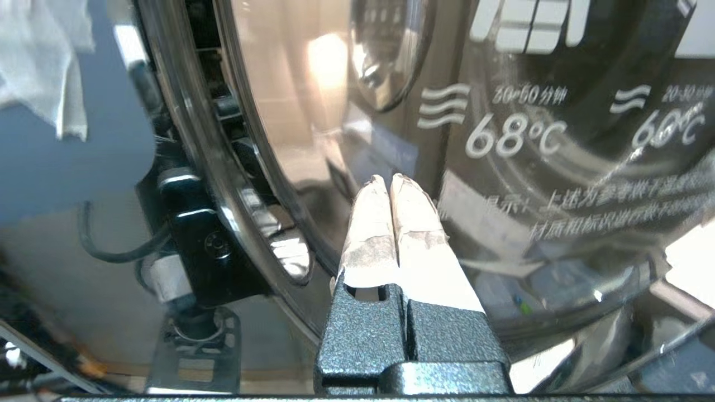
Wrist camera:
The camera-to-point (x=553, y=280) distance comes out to 21.2 inches.
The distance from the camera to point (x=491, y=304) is 26.3 inches.
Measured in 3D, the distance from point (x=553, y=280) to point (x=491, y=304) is 6.1 inches.
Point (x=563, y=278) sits 20.5 inches from the camera.
